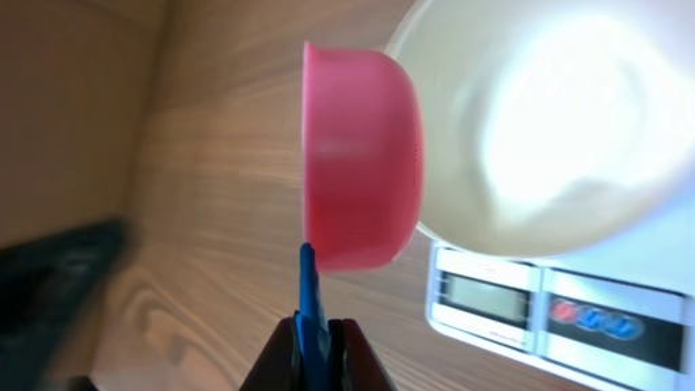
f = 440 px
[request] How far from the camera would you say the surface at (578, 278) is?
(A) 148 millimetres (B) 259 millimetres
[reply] (B)
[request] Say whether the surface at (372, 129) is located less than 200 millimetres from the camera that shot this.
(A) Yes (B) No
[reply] (A)
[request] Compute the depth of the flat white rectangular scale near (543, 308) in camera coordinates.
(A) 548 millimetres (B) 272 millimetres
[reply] (B)
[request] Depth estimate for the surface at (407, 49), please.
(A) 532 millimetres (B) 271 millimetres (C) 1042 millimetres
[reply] (B)
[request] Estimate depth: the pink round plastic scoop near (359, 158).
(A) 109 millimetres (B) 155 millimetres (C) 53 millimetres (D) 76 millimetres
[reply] (A)
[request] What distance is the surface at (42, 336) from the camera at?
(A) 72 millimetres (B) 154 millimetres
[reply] (B)
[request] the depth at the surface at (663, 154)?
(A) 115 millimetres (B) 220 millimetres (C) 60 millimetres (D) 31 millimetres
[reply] (B)
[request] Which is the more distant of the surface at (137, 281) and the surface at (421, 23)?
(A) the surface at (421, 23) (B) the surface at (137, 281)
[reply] (B)
